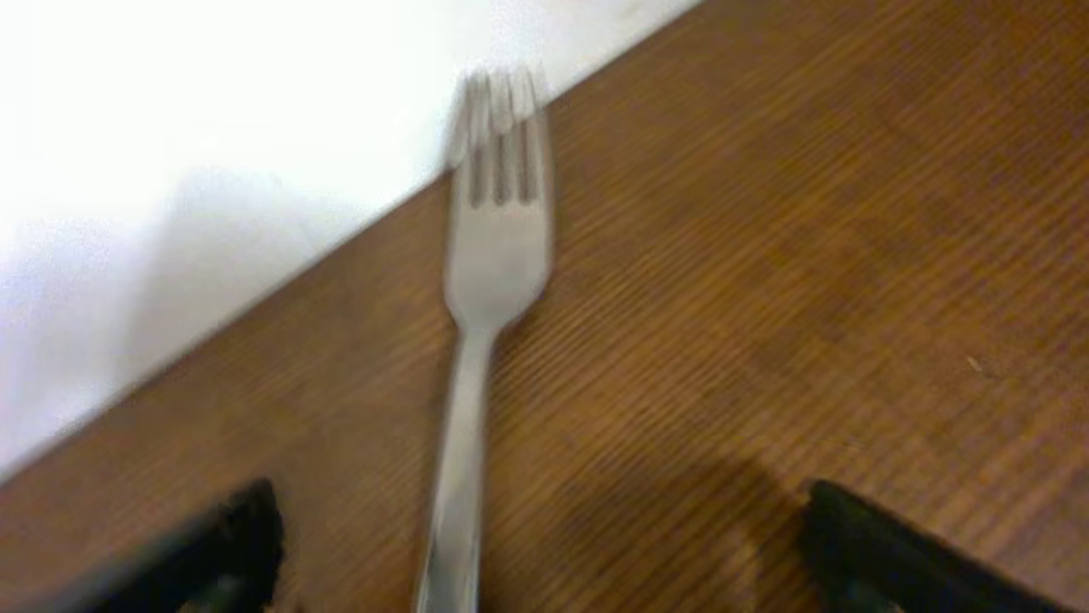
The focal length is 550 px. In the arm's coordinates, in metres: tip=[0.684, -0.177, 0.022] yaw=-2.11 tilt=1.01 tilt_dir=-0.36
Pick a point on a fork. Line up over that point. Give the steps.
Fork: pixel (501, 152)
Where the gripper would land: (560, 523)
Offset right in the image ≈ -0.014 m
Offset up in the image ≈ 0.097 m
Image right, in the arm's axes = (cos(yaw), sin(yaw)) = (cos(-2.11), sin(-2.11)) = (-0.513, -0.858)
Image up, in the arm's axes = (-sin(yaw), cos(yaw)) = (0.858, -0.513)
Move = offset right × image right + offset up × image up = -0.014 × (-0.513, -0.858) + 0.097 × (0.858, -0.513) = (0.090, -0.038) m
Goal = tip + move = (0.684, -0.177) + (0.090, -0.038) = (0.774, -0.215) m
Length of the move = √(0.090² + (-0.038)²) = 0.098 m
Lined up already (within 0.02 m)? 0.098 ≥ 0.02, so no
